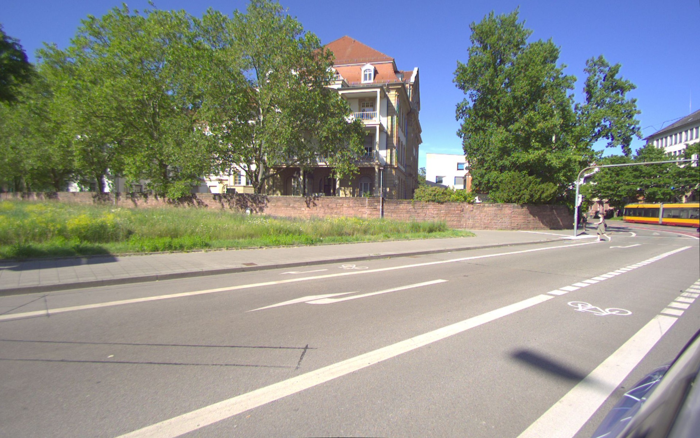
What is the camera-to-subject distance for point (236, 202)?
3323 cm

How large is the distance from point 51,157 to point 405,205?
40962mm

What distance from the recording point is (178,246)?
1119 cm

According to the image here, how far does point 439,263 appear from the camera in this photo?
36.9ft

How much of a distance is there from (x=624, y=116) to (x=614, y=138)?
91.2 inches

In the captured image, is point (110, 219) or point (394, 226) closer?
point (110, 219)

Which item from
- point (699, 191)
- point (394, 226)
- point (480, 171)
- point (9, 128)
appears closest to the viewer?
point (394, 226)

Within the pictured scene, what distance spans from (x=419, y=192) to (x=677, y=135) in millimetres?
80506

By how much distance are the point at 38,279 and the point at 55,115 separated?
103 ft

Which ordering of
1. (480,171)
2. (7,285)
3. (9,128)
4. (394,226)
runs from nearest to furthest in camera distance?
(7,285), (394,226), (9,128), (480,171)

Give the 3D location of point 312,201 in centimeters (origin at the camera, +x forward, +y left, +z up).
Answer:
(3111, 277, 108)

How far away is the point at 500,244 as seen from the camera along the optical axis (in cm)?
1810

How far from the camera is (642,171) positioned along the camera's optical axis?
7292cm

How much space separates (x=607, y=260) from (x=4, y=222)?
1866cm

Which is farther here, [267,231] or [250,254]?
[267,231]

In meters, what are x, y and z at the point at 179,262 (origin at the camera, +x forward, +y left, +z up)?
(9.26, 4.25, -1.19)

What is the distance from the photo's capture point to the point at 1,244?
9699 mm

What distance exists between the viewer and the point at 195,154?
29.5 meters

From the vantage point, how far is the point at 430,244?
53.5 feet

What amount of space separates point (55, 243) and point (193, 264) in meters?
4.16

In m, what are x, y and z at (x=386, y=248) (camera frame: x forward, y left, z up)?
(14.10, -1.61, -1.25)

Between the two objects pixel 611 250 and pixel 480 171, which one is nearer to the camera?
pixel 611 250

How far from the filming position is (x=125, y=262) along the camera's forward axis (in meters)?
9.04
